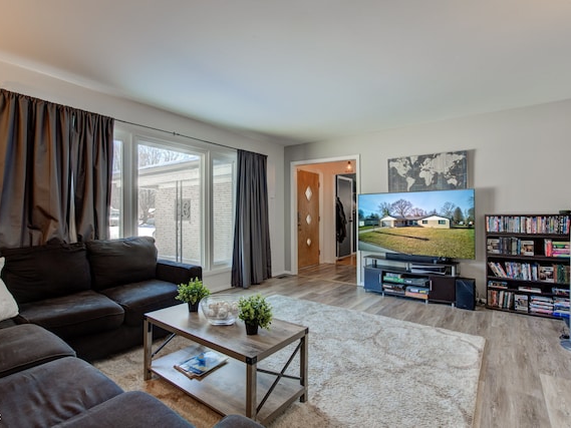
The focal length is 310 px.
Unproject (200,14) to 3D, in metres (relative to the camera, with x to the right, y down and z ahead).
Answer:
(-0.56, -1.31, 2.01)

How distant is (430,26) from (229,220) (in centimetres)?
356

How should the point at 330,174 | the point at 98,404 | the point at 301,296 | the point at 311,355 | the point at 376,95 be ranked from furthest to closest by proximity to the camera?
the point at 330,174 > the point at 301,296 > the point at 376,95 > the point at 311,355 > the point at 98,404

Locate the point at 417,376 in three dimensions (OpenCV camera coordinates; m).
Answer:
(0.93, 1.14, 2.21)

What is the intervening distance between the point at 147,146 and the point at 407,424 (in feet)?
12.2

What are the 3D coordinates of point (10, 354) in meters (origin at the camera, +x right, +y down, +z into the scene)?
(-1.31, 0.67, 1.43)

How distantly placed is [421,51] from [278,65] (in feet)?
3.84

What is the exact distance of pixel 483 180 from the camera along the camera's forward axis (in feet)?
13.4

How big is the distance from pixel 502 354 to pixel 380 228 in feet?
7.18

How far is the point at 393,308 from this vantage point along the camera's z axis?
3834mm

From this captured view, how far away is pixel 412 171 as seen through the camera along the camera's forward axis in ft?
14.8

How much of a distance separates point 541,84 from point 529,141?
0.85 m

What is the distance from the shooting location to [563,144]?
11.9 feet

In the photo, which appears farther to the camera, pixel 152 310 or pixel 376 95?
pixel 376 95

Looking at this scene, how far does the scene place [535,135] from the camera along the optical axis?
149 inches

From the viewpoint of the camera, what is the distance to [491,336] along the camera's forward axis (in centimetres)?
297

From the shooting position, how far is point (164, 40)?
2.28 meters

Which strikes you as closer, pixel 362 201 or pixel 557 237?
pixel 557 237

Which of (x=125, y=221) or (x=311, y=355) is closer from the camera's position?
(x=311, y=355)

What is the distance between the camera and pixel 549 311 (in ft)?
11.4

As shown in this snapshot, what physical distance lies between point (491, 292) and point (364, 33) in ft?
10.8

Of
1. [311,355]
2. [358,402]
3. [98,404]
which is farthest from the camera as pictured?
[311,355]

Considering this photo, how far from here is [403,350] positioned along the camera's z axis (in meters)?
2.62
